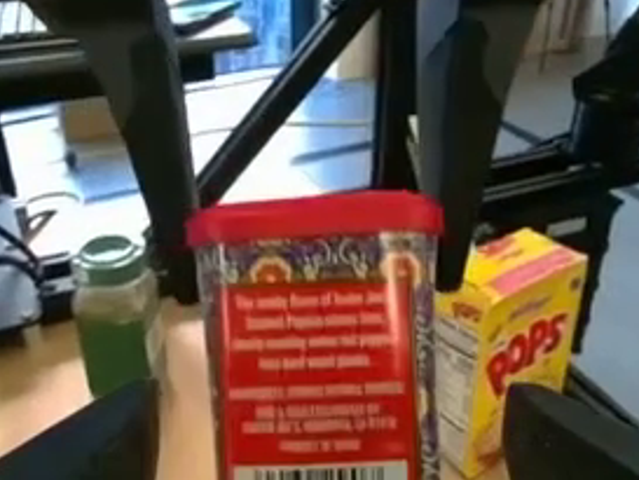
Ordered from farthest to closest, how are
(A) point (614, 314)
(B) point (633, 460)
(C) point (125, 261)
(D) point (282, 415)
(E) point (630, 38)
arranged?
1. (A) point (614, 314)
2. (E) point (630, 38)
3. (C) point (125, 261)
4. (D) point (282, 415)
5. (B) point (633, 460)

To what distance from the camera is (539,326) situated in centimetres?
40.5

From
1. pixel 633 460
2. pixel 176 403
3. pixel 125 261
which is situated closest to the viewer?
pixel 633 460

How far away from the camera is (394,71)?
0.585 m

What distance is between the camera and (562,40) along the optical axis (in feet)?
12.515

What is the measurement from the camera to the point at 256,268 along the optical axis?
0.131m

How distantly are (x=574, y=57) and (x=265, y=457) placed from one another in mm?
3948

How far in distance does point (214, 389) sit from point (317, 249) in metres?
0.031

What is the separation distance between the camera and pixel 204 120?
2711 mm

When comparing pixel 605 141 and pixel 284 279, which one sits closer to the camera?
pixel 284 279

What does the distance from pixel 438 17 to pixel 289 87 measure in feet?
1.300

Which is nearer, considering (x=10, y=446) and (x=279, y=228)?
(x=279, y=228)

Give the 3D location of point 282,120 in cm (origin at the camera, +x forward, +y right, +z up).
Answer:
(55.8, -2.9, 8.6)

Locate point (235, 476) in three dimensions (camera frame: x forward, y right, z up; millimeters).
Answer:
(129, -15, -41)

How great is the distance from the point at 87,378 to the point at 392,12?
1.085ft

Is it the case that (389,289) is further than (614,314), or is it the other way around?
(614,314)

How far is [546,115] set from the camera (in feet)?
10.332

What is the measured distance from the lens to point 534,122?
307.2 centimetres

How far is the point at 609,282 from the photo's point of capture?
2.196m

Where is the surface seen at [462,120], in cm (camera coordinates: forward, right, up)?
(15.0, 2.7, 2.3)

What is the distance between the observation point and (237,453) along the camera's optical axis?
0.423 feet

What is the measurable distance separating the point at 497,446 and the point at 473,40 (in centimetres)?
32.6
